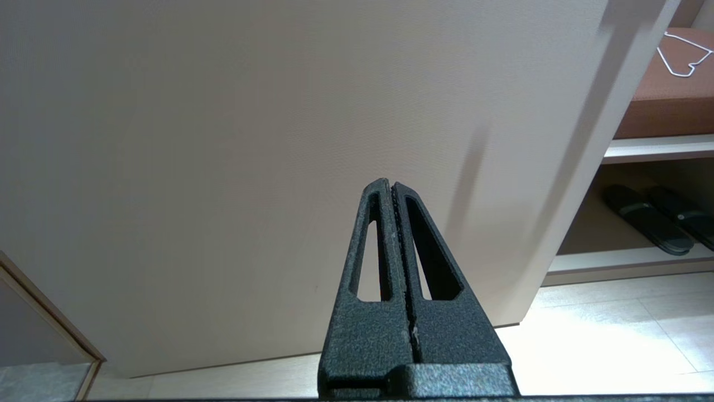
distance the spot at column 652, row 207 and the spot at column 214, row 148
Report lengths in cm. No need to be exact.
124 cm

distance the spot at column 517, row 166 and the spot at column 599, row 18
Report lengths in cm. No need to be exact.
22 cm

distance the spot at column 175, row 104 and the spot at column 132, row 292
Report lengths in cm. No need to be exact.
37 cm

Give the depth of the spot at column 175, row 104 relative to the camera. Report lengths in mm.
426 mm

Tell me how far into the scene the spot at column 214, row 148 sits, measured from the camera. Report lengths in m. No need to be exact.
0.47 m

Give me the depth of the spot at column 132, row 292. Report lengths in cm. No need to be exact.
62 cm

